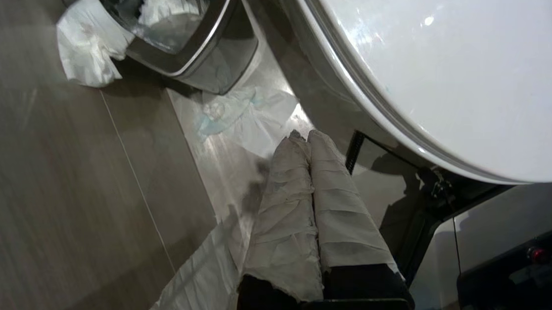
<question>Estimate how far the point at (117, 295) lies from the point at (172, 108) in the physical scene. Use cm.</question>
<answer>~46.9 cm</answer>
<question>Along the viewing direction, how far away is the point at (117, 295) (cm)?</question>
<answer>~36.8 cm</answer>
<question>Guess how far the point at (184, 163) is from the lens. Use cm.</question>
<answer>~70.5 cm</answer>
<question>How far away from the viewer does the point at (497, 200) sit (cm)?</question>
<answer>~51.0 cm</answer>
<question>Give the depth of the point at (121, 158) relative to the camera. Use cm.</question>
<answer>~47.3 cm</answer>
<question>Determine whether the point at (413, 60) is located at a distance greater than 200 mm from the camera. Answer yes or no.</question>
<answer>yes</answer>
